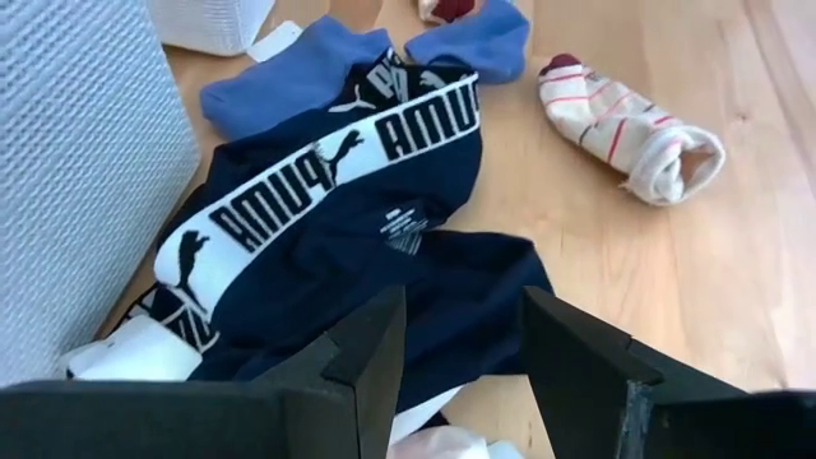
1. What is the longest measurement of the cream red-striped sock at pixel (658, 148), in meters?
0.127
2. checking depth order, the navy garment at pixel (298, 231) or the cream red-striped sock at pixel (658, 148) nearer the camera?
navy garment
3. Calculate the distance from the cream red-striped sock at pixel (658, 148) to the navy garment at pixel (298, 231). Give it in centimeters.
20.5
